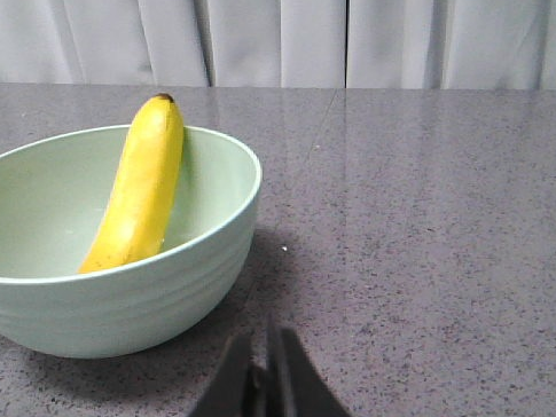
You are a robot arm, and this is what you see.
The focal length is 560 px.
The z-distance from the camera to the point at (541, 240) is 439 mm.
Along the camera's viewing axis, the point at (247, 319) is 372 mm out.
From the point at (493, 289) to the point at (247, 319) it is 167 mm.
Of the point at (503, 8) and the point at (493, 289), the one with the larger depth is the point at (503, 8).
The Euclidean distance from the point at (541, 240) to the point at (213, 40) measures 519 mm.
